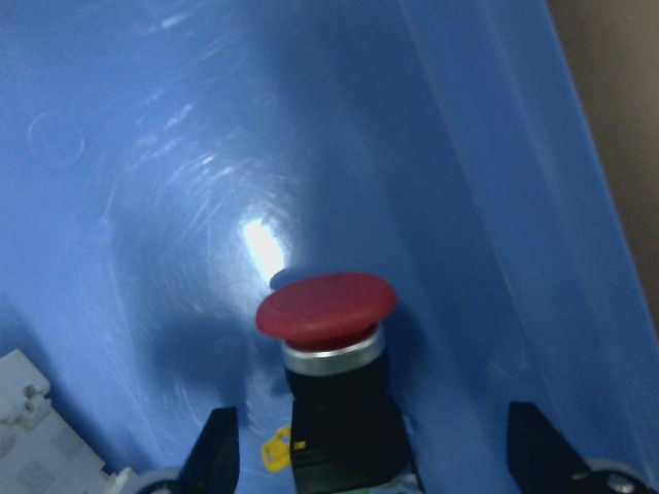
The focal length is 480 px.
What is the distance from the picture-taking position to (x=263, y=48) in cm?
13.6

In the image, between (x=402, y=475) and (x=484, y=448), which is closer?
(x=402, y=475)

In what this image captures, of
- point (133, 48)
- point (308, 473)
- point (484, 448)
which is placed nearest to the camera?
point (308, 473)

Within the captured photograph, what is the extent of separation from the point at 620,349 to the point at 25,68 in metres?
0.196

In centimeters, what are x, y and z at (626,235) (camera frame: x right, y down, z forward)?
(9.4, -0.4, 15.2)

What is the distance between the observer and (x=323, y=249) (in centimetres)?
14.7

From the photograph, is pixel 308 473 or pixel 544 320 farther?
pixel 544 320

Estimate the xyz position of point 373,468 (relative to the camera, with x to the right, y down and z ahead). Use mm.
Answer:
(11, 60, 130)

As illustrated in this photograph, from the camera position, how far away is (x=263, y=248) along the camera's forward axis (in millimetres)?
146

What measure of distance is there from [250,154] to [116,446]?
0.337ft

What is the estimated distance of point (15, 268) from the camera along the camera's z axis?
0.143 m

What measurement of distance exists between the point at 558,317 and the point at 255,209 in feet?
0.324

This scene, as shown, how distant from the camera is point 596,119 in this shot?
14.6cm

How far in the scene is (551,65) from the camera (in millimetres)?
139

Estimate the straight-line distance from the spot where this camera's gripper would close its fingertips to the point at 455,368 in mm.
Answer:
34

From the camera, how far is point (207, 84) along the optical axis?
137 millimetres

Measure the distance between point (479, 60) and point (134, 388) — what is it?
14.4 centimetres

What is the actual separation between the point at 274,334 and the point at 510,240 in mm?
75

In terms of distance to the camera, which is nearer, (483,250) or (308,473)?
(308,473)

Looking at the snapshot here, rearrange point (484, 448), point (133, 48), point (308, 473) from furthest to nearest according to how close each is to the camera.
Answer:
1. point (484, 448)
2. point (133, 48)
3. point (308, 473)

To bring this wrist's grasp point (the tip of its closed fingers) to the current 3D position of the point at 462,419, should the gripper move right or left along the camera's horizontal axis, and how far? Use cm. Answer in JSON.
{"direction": "right", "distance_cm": 3.0}

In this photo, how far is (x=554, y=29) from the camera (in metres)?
0.139

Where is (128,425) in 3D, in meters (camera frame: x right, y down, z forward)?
(-0.065, 0.057, 0.153)

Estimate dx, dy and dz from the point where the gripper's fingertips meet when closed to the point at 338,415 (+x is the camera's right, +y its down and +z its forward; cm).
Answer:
(-1.1, -1.3, -3.1)

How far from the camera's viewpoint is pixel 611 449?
0.148 metres

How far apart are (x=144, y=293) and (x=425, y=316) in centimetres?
8.7
